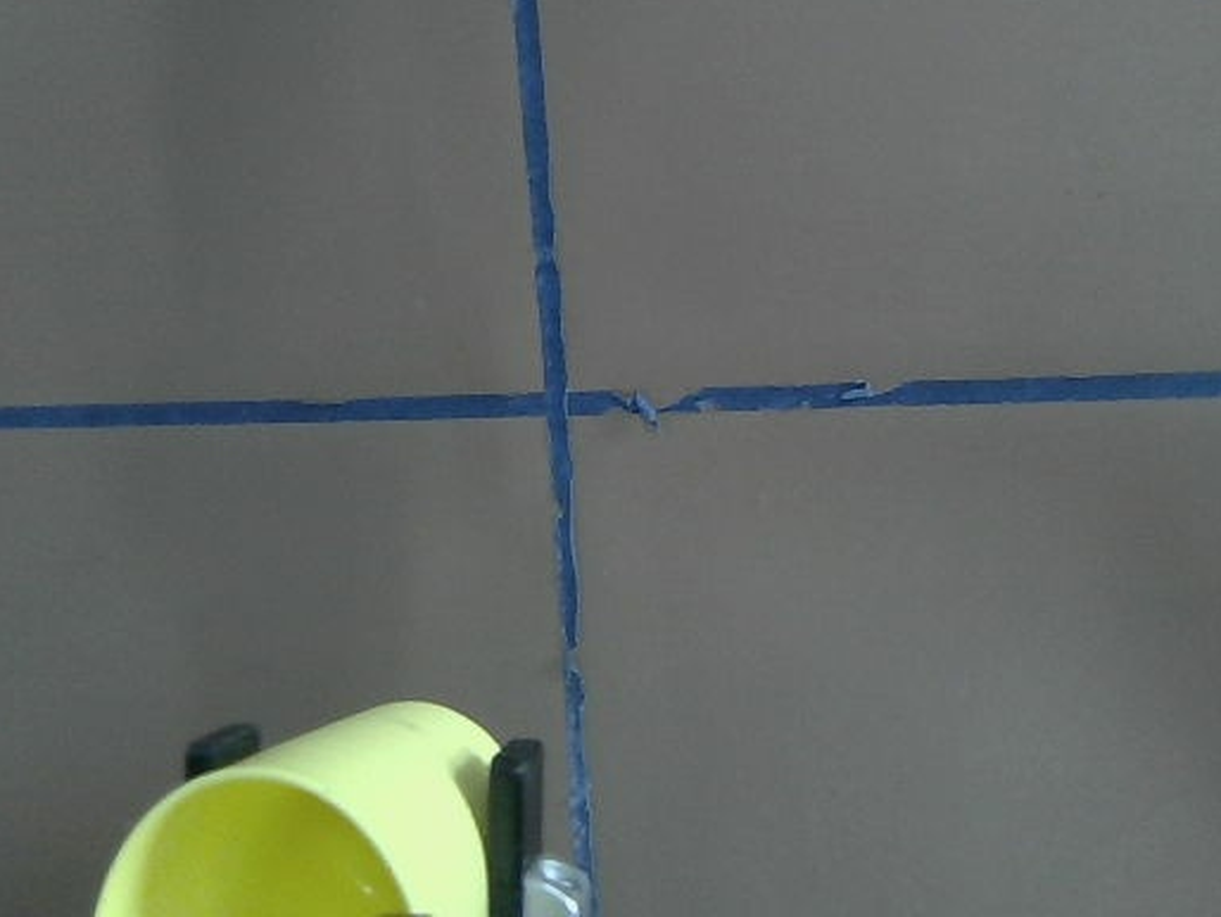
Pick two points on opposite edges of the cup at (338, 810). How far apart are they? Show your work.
True size: about 7.0 cm
Edge pixels: (153, 810), (485, 810)
Size in the image = 485 - 153 = 332 px
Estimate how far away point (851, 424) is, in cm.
43.4
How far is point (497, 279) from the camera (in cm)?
44.5
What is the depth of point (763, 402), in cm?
43.7
